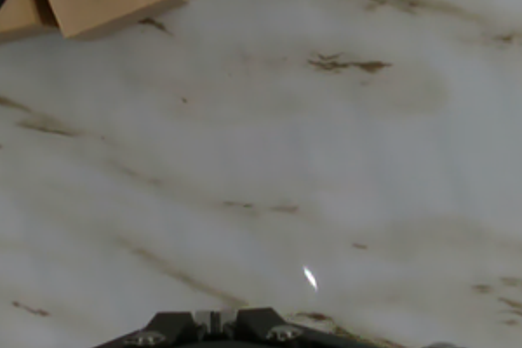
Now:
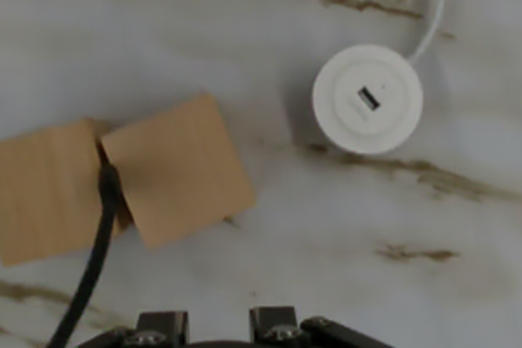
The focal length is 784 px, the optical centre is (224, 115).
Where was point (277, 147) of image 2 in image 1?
out of view
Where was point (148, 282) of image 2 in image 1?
[79, 87]
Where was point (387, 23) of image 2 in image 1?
out of view
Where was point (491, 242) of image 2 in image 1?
[424, 55]
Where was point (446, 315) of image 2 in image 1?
[374, 127]
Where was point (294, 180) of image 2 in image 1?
out of view
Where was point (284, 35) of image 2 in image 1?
out of view
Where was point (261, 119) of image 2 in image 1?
out of view
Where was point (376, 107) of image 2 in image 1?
out of view
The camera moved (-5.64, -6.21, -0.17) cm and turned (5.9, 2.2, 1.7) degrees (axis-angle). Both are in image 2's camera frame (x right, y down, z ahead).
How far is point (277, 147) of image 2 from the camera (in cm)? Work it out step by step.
Same point in image 1: out of view, so can't triangulate
Depth ≈ 44.5 cm
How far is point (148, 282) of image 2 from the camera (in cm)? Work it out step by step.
Same point in image 1: (79, 87)
Lens distortion: small
With the camera's turn undone = (79, 87) rotated by (-5.9, -2.2, -1.7) degrees = (48, 173)
Shift in y = 173 − 282 = -109 px
Pixels from centre = 173 − 115 = 58 px
Depth = (focal length × move down − pixels from centre × move ahead) ÷ shift = (784 × (-6.21) − 58 × (-0.17)) ÷ (-109) = (-4868.64 − (-9.86)) ÷ (-109) = -4858.78 ÷ (-109) = 44.6 cm
